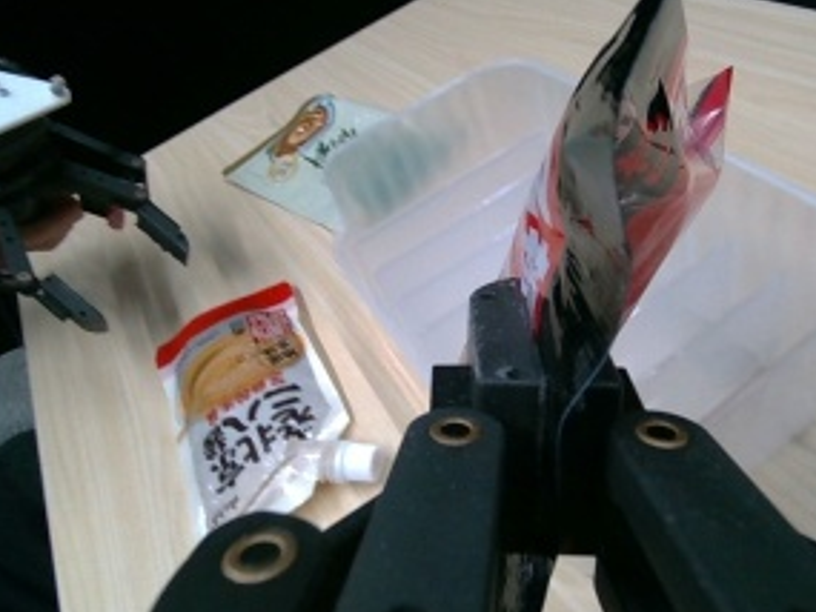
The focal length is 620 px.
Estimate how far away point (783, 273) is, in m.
0.243
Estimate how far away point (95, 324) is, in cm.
35.3
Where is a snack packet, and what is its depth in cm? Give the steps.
Location: (256, 404)
Opposite edges: (179, 425), (334, 383)
Size in pixels = √((334 − 179)² + (425 − 383)²) = 161 px
Real size ≈ 9.0 cm
Depth = focal length × real size / size in pixels = 620 × 9.0 / 161 = 34.7 cm
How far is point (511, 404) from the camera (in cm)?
7.8
